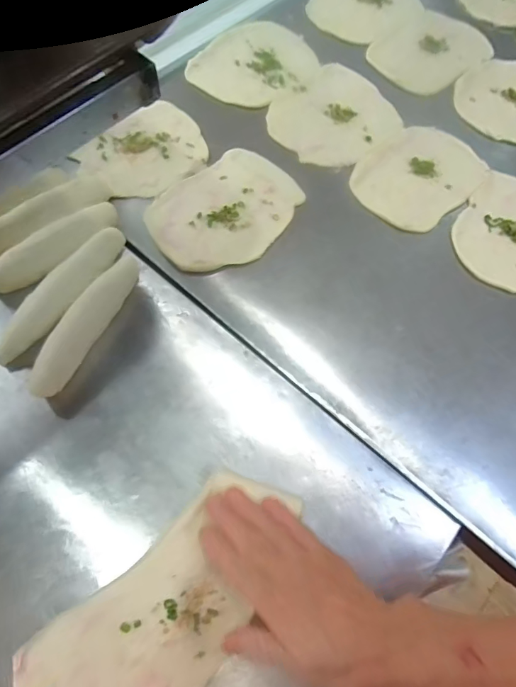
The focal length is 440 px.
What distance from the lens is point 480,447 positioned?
0.405 metres

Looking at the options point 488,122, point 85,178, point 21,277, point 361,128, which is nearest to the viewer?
point 21,277

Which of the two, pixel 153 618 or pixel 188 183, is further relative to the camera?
pixel 188 183

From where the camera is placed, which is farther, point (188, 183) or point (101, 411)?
point (188, 183)

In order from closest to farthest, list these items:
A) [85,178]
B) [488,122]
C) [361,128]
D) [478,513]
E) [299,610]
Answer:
[299,610]
[478,513]
[85,178]
[361,128]
[488,122]

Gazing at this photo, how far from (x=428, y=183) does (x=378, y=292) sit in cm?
17.5

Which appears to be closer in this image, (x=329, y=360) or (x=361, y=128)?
(x=329, y=360)

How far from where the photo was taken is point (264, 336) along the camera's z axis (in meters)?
0.444

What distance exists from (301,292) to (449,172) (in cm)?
25.6

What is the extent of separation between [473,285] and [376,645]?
0.360m

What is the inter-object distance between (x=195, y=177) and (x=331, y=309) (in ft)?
0.730

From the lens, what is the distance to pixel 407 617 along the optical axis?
0.952 feet

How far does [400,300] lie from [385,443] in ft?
0.503

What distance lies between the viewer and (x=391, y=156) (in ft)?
1.794

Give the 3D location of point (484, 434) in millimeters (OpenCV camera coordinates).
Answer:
(213, 86, 413)

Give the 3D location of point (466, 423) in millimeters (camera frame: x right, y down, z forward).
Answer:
(196, 76, 414)

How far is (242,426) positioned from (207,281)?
0.155 metres

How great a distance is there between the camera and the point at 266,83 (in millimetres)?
593

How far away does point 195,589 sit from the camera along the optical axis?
34.1 cm

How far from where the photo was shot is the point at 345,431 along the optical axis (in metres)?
0.408

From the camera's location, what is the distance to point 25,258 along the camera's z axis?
1.403ft

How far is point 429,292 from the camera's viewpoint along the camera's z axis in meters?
0.469

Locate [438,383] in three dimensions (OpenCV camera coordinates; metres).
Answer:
(0.174, 0.039, 0.425)
